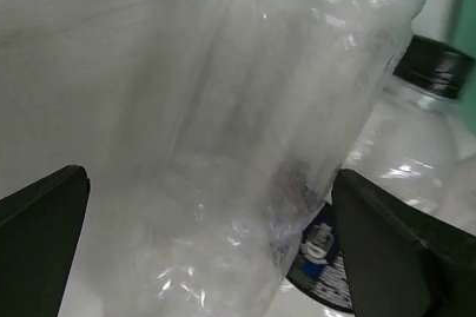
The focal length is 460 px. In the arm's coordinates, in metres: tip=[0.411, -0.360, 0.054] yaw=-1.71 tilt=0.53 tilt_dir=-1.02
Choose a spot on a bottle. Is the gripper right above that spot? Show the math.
Bottle: pixel (403, 151)
Where the gripper would land: (170, 121)
Error right in the image ≈ 0.078 m
Error up in the image ≈ -0.007 m
Image right, in the arm's axes = (cos(yaw), sin(yaw)) = (cos(-1.71), sin(-1.71)) = (-0.139, -0.990)
Image up, in the arm's axes = (-sin(yaw), cos(yaw)) = (0.990, -0.139)
Move = error right × image right + error up × image up = 0.078 × (-0.139, -0.990) + (-0.007) × (0.990, -0.139) = (-0.018, -0.076) m
Target = tip + move = (0.411, -0.360) + (-0.018, -0.076) = (0.393, -0.436) m
Distance to move = √((-0.018)² + (-0.076)²) = 0.078 m
Lined up (within 0.02 m)? 0.078 ≥ 0.02, so no
